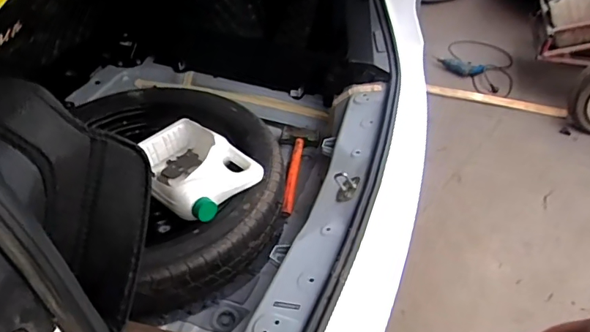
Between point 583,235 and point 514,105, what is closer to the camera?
point 583,235

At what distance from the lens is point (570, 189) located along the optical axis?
2.119 meters

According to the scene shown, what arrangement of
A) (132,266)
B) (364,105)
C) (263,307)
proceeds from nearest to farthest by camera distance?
(132,266) → (263,307) → (364,105)

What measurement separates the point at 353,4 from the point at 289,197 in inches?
21.88

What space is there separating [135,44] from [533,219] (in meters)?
1.748

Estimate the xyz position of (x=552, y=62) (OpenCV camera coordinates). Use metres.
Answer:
(1.423, -0.573, 2.565)

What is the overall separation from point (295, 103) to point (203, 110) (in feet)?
1.214

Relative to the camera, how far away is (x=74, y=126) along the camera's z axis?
23.51 inches

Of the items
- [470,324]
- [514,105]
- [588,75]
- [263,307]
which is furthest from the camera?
[514,105]

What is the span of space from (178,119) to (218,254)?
41.6 centimetres

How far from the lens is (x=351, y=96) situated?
1.278 m

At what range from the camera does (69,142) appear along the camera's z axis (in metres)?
0.596

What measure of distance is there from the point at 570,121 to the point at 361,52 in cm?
169.4

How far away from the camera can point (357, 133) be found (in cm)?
112.7

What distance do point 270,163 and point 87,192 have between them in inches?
21.24

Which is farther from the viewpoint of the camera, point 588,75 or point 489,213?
point 588,75

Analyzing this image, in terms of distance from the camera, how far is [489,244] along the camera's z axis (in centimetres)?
188.4

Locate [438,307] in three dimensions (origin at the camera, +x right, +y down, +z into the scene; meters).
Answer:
(0.500, 0.492, 1.610)

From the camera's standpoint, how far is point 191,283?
3.034ft

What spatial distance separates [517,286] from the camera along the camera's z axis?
1688 mm

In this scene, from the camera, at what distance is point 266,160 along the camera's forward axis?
1.115 meters

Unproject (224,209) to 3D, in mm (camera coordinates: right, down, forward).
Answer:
(-153, 94, 1004)

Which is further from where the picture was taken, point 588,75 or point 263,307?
point 588,75
